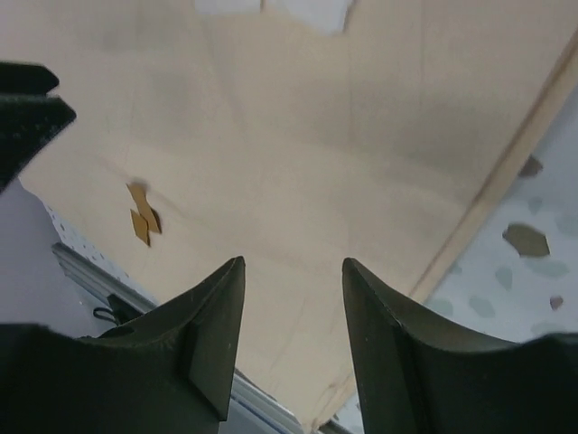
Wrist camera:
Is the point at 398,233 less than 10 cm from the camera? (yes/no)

No

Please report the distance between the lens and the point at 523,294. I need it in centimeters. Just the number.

17.9

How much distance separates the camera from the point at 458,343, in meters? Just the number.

0.065

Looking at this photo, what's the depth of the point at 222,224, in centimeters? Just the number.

30.0

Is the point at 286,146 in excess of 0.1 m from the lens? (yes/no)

Yes

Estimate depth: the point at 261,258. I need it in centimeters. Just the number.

29.1

